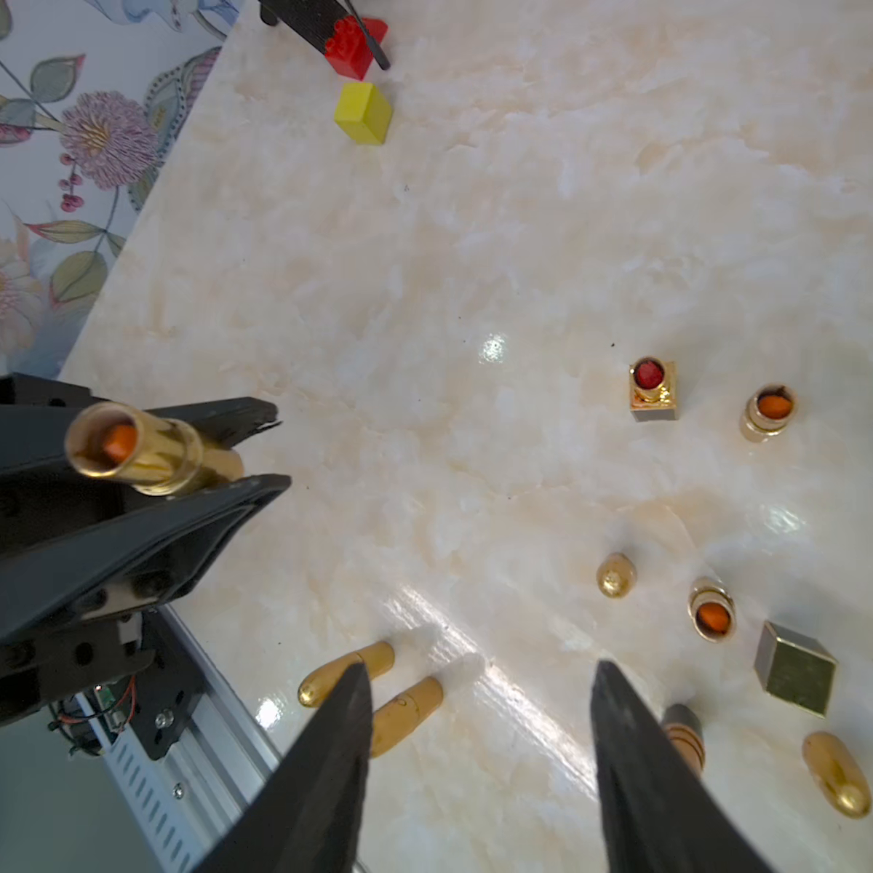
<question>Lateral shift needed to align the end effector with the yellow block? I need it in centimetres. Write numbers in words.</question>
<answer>Left by nine centimetres</answer>
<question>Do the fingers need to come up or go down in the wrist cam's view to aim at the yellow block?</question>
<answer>Up</answer>
